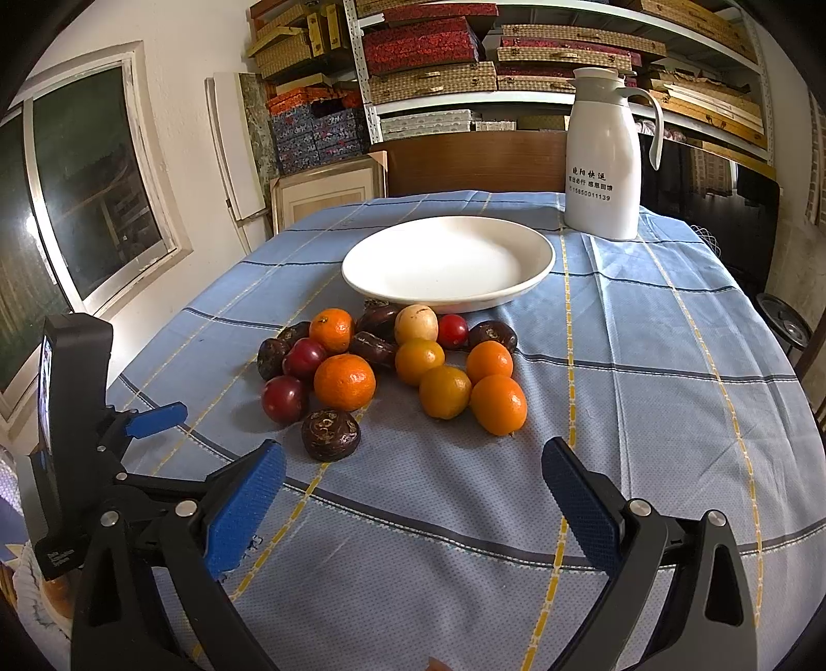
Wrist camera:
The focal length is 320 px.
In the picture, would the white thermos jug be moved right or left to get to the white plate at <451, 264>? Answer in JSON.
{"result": "left"}
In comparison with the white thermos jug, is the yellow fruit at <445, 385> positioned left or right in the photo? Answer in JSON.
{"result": "left"}
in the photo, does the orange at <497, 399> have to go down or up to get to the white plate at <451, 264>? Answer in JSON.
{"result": "up"}
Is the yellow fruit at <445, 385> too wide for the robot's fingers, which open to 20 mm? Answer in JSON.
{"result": true}
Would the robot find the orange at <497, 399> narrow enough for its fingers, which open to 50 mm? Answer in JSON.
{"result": true}
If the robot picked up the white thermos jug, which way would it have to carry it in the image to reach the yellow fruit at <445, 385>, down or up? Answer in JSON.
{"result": "down"}
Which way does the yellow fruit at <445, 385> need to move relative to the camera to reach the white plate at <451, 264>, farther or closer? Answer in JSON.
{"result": "farther"}
